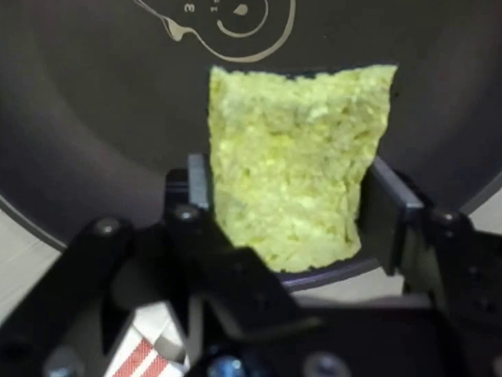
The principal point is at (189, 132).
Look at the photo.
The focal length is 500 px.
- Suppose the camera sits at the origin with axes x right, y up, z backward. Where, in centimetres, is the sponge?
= (3.2, 0.1, -14.2)
